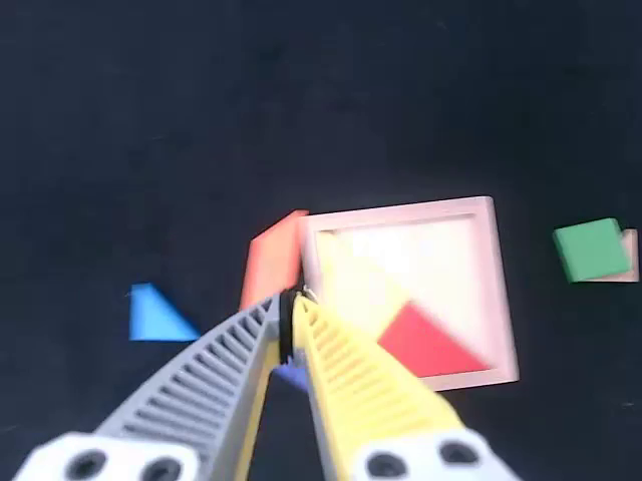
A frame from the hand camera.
Please report the distance between the lens and the light blue triangle at (155, 316). Give it in centimeters. A rough figure will do.
Depth: 29 cm.
Find the distance between the spot at (482, 208) and the camera. Give it in centimeters. A rough figure will do.
Looks like 30 cm.
How far into the scene is the spot at (65, 262), counting from the camera, in centimeters? A rough figure will do.
Estimated at 29 cm.
What's the distance from my viewpoint to the spot at (245, 186), in centimeters? A rough figure will do.
The spot at (245, 186) sits about 29 cm away.
Could you work out the distance between the light blue triangle at (155, 316) and the spot at (211, 90), in centimeters? A rough figure will do.
That's roughly 15 cm.
The spot at (244, 408) or the spot at (211, 90): which one is nearer the camera?
The nearer one is the spot at (244, 408).
What distance is the spot at (200, 108) from the camera at, in centimeters? A rough figure will do.
Its depth is about 29 cm.
